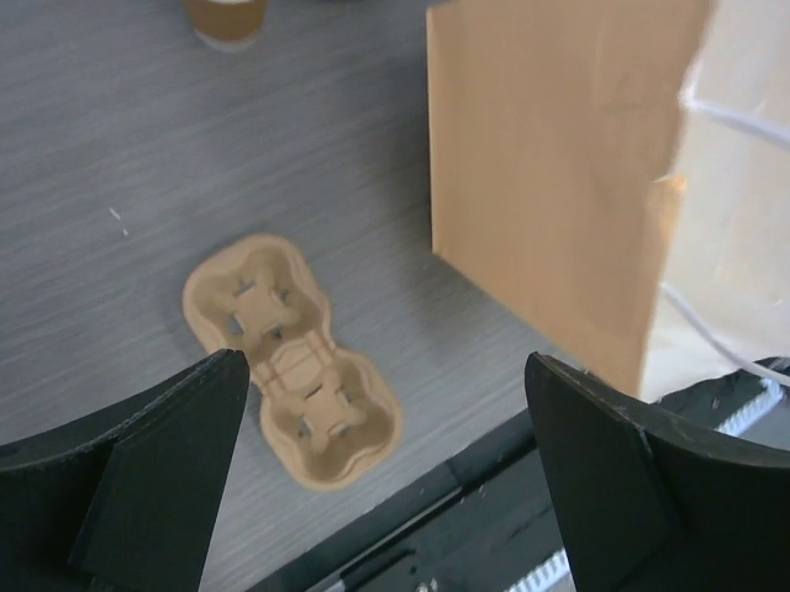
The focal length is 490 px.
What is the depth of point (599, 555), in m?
0.098
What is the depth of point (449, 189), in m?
0.397
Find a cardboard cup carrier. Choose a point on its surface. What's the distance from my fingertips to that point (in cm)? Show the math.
Where the fingertips would meet: at (385, 358), depth ≈ 14.9 cm
Cardboard cup carrier: at (253, 301), depth ≈ 42.4 cm
Forward = object depth - fingertip depth = 42.4 - 14.9 = 27.5 cm
Right of the fingertips ≈ -12.1 cm
Down from the fingertips ≈ -1.6 cm
Distance = √(forward² + right² + down²) = √(27.5² + (-12.1)² + (-1.6)²) = 30.1 cm
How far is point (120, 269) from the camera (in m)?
0.398
